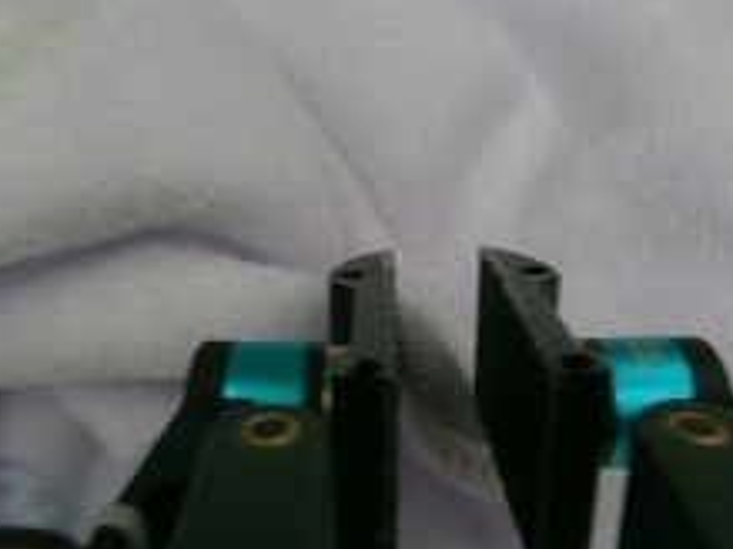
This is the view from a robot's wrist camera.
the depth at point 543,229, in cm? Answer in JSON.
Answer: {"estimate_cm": 12.5}
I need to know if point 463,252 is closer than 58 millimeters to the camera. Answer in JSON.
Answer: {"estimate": false}
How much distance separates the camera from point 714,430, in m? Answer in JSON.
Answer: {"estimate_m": 0.065}
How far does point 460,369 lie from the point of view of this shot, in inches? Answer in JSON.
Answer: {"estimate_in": 4.1}
